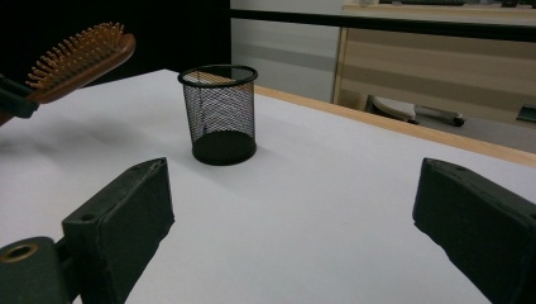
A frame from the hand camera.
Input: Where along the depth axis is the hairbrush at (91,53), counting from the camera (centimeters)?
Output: The hairbrush at (91,53) sits about 31.1 centimeters away.
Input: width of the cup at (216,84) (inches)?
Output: 2.9 inches wide.
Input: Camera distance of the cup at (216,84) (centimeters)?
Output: I'd say 27.6 centimeters.
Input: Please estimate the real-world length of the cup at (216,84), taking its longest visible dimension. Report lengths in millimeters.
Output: I'd put the cup at (216,84) at 126 millimeters.
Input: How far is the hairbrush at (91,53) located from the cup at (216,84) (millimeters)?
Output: Approximately 160 millimeters.
